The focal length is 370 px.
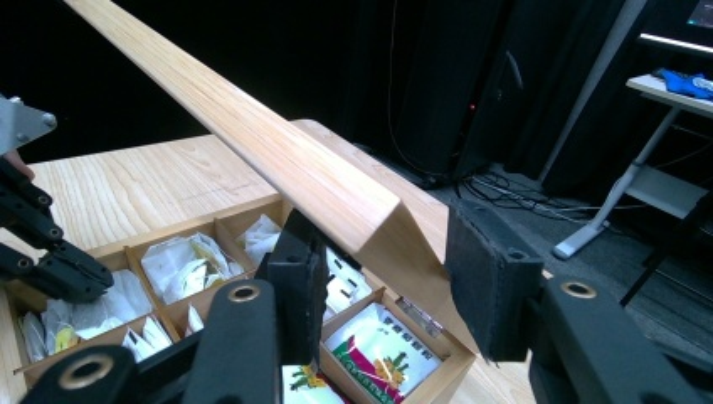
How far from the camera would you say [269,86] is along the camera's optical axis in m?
1.279

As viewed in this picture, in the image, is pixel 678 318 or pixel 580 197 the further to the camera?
pixel 580 197

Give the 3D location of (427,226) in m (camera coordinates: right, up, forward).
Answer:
(0.096, -0.033, 0.490)

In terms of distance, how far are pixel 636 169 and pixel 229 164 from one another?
1.796m

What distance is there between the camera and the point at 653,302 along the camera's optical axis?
58.21 inches

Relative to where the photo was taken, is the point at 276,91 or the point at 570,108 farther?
the point at 570,108

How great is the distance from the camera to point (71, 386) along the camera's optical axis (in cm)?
4.8

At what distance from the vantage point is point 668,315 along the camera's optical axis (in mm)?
1432

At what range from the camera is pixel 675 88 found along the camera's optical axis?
115.6 centimetres

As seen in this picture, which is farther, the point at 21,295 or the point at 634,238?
the point at 634,238

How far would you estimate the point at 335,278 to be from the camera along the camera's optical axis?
11.73 inches

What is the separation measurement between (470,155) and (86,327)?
1.848 metres

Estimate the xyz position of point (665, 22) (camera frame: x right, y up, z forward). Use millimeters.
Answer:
(1295, 750, 1523)

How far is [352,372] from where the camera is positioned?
0.753ft

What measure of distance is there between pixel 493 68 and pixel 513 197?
777 mm

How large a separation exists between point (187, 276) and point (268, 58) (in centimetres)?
109.6

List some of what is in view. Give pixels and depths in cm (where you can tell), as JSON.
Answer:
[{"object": "open tea box", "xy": [253, 221], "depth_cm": 34.0}, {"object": "raised wooden lid", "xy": [278, 159]}]

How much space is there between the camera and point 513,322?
2.90 inches
